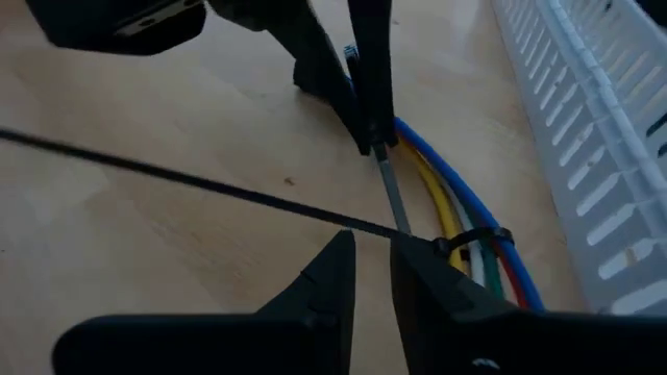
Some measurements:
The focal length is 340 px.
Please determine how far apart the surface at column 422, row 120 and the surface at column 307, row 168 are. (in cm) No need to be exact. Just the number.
8
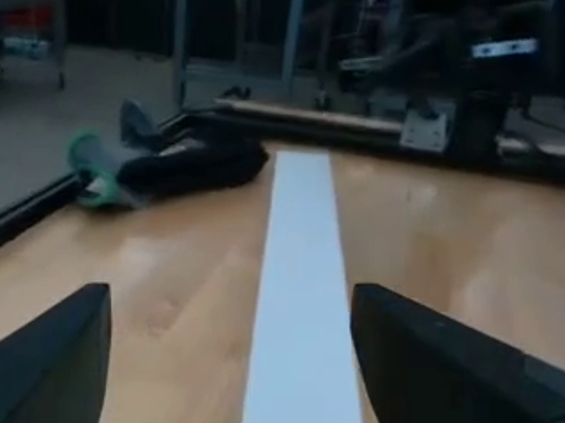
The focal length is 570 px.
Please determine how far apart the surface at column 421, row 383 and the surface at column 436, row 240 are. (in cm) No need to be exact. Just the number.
47
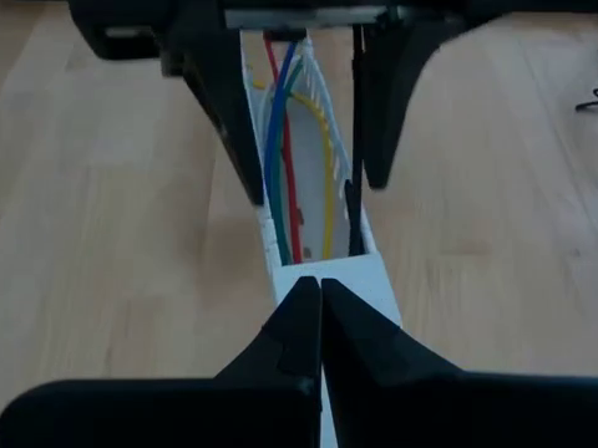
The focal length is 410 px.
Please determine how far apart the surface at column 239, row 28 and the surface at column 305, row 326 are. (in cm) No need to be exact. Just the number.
15
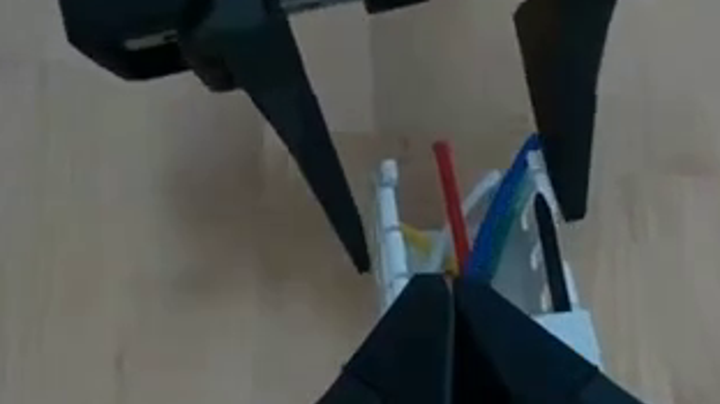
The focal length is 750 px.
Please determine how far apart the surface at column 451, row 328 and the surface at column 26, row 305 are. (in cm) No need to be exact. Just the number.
20
